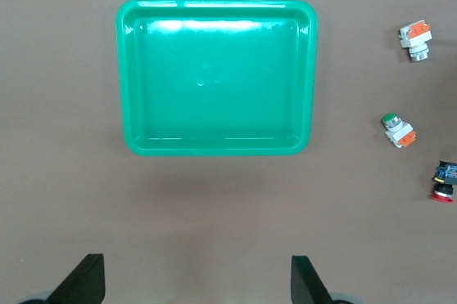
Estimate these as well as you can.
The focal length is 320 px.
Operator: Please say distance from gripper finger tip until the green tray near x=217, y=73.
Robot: About 17.5 inches
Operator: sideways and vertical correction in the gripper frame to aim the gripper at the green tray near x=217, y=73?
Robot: Right by 0.3 inches / up by 5.9 inches
